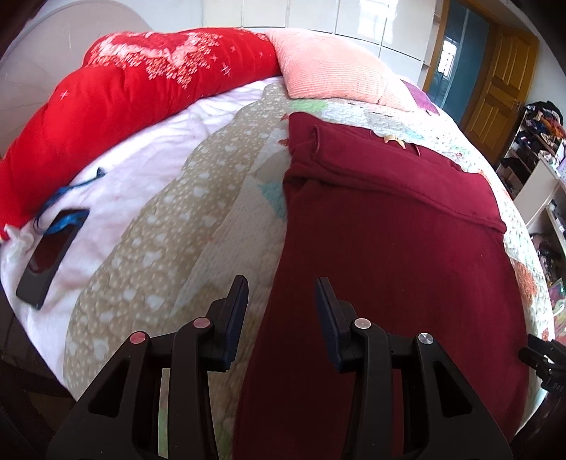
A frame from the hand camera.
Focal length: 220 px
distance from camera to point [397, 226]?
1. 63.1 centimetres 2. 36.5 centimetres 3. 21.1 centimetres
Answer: 3.
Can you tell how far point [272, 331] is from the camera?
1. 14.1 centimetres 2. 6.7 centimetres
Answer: 1.
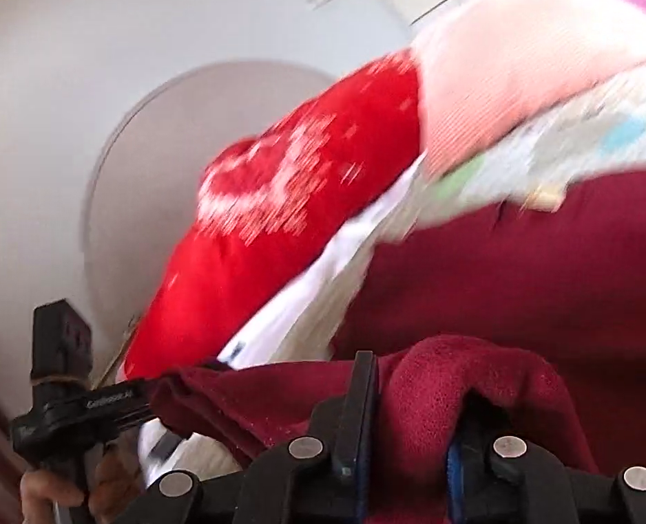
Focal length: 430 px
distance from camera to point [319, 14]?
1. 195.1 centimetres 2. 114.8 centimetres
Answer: 1.
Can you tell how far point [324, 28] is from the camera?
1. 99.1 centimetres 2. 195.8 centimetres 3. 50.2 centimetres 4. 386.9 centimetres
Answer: 2.
